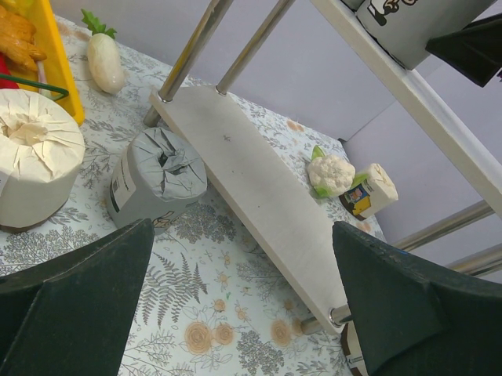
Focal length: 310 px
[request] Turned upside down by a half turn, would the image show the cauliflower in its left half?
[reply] Yes.
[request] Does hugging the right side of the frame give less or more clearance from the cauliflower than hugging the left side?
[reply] Less.
